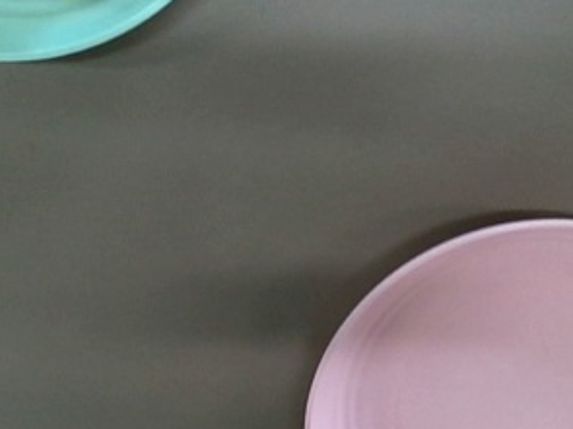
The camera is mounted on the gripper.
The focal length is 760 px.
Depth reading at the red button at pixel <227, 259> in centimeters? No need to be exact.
This image doesn't seem to have a red button in it.
